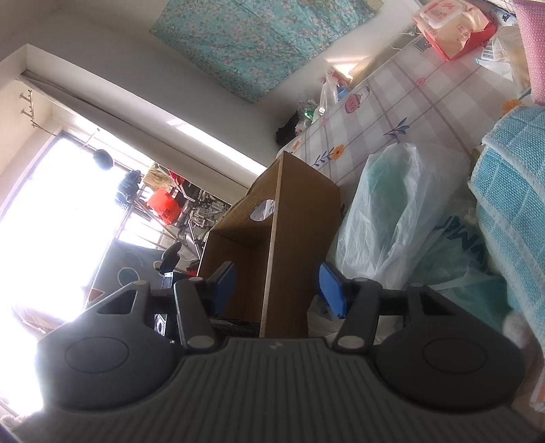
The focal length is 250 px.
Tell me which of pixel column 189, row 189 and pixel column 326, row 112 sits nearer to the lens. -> pixel column 326, row 112
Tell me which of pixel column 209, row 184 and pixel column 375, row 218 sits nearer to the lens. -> pixel column 375, row 218
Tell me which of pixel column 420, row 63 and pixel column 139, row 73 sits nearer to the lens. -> pixel column 420, row 63
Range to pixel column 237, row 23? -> about 4.9 feet
